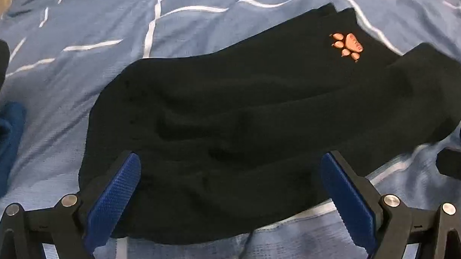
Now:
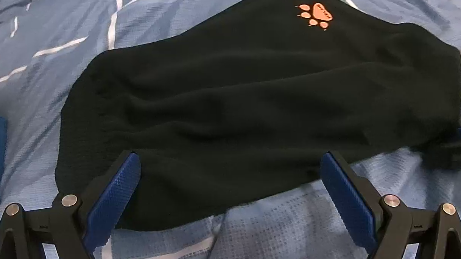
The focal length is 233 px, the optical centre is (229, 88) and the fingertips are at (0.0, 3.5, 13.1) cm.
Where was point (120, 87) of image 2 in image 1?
[153, 97]
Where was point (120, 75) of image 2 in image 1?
[155, 85]
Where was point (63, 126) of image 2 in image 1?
[91, 128]
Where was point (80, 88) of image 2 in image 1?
[112, 92]
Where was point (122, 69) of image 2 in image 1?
[157, 79]
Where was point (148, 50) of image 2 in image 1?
[185, 64]
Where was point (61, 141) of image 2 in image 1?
[87, 143]
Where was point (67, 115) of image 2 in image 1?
[95, 118]
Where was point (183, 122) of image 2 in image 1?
[213, 137]
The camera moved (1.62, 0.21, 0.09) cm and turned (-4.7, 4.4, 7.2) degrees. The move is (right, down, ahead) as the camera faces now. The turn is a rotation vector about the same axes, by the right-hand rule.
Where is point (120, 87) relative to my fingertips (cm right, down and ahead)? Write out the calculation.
Match in image 1: (153, 97)
Lens distortion: too large to triangulate
Depth by eye ≈ 17.1 cm
Right of the camera ≈ -8.7 cm
Down from the camera ≈ -0.1 cm
From the fingertips = (right, down, depth) - fingertips = (-8.7, -0.1, 17.1) - (0.0, 3.5, 13.1) = (-8.7, -3.6, 4.0) cm
Between the fingers? no
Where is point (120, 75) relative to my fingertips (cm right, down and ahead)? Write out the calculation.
Match in image 1: (155, 85)
Lens distortion: too large to triangulate
Depth by eye ≈ 17.3 cm
Right of the camera ≈ -8.8 cm
Down from the camera ≈ -1.0 cm
From the fingertips = (right, down, depth) - fingertips = (-8.8, -1.0, 17.3) - (0.0, 3.5, 13.1) = (-8.8, -4.5, 4.2) cm
Between the fingers? no
